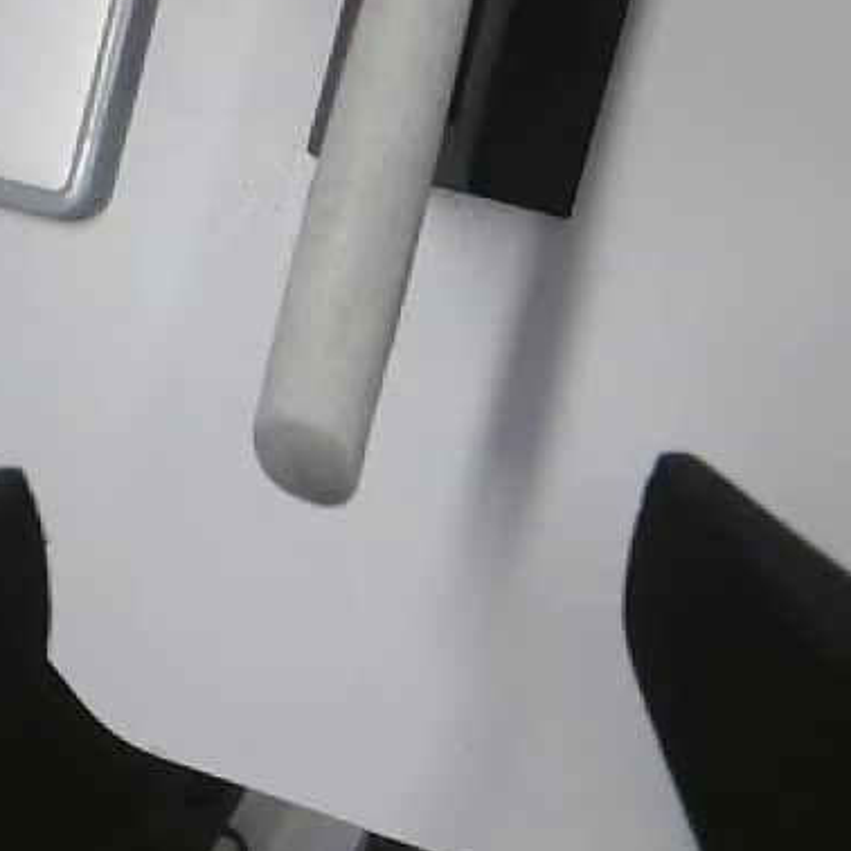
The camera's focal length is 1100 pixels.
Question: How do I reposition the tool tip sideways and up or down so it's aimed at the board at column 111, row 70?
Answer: left 6.3 cm, up 0.5 cm

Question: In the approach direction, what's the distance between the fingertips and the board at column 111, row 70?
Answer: 23.1 cm

